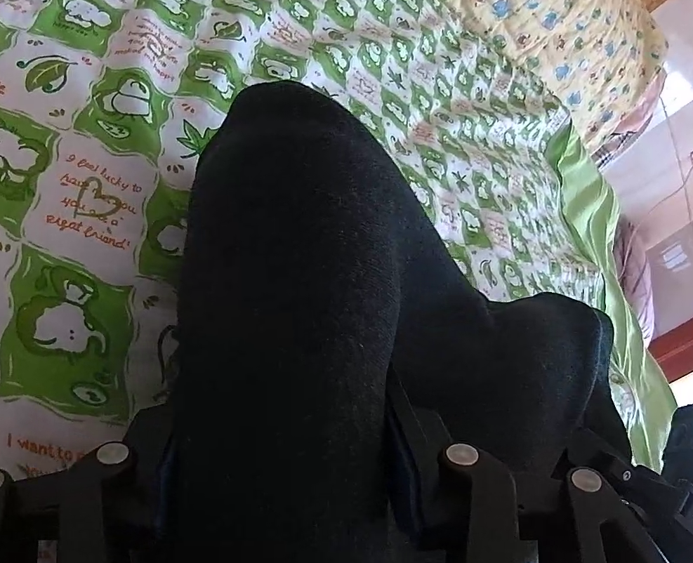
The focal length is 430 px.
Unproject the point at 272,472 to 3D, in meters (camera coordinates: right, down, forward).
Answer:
(-0.013, 0.036, 0.075)

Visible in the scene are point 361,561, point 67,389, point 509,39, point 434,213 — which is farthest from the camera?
point 509,39

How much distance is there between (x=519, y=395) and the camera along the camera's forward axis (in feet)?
0.49

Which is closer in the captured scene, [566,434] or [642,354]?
[566,434]

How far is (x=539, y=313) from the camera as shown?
7.07 inches

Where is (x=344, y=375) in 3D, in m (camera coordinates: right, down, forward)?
(0.000, 0.020, 0.090)

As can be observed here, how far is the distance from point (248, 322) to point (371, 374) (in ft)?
0.10

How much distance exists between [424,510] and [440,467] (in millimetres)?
11

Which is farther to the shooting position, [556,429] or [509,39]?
[509,39]

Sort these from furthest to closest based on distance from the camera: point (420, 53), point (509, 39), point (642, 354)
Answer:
1. point (642, 354)
2. point (509, 39)
3. point (420, 53)

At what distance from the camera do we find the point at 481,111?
0.50m

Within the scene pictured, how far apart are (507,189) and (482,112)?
0.12m

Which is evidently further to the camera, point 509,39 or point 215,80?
point 509,39

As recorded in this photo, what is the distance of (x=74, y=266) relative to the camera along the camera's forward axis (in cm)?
11.2

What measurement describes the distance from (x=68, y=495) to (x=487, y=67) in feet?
2.08

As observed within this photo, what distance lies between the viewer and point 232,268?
0.324 feet

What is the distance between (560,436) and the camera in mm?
158

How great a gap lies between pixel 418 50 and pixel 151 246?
0.40 meters

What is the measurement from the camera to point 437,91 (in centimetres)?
44.0

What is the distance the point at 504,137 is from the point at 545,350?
470 millimetres

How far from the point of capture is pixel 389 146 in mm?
308

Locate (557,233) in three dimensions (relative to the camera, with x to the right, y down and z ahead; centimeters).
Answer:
(28.9, -6.1, 53.7)

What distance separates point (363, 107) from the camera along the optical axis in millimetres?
308
